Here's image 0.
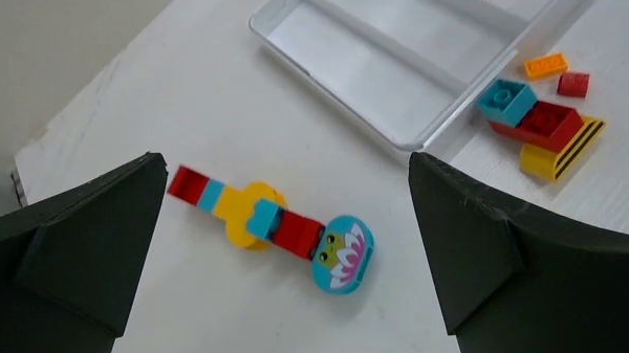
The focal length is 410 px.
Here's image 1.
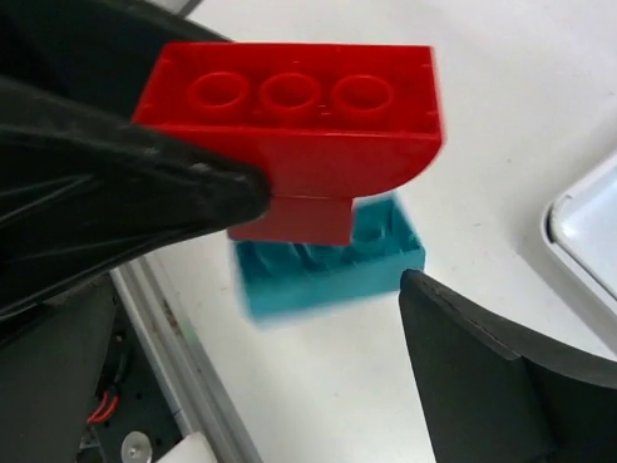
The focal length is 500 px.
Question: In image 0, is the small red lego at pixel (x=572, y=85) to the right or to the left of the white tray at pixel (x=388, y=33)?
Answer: Right

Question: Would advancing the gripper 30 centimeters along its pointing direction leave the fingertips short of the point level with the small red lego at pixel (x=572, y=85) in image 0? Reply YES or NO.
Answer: NO

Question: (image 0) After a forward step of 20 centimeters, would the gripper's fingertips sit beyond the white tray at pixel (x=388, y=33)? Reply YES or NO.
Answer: NO

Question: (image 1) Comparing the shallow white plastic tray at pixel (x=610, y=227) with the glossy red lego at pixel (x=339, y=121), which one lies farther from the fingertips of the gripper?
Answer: The shallow white plastic tray

